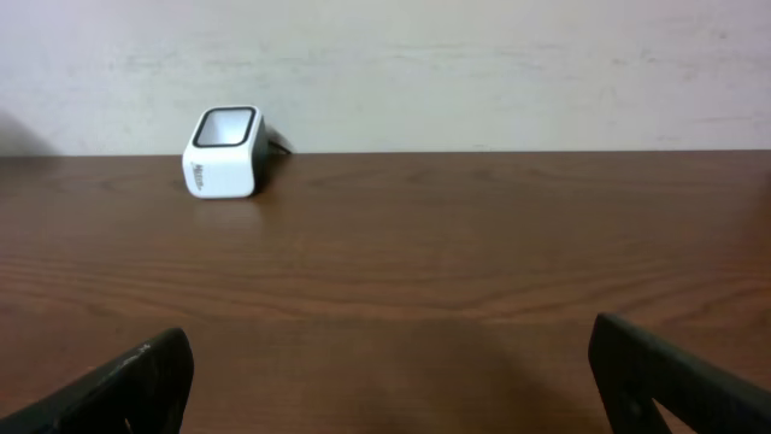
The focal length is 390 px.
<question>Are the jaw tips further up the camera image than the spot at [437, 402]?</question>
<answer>yes</answer>
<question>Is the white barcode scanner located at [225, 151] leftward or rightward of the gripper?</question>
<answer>left</answer>
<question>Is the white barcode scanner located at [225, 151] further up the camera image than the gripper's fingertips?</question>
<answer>yes</answer>
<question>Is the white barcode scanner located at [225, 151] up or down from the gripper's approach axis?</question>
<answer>down</answer>
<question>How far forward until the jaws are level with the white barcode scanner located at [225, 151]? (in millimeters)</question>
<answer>392</answer>
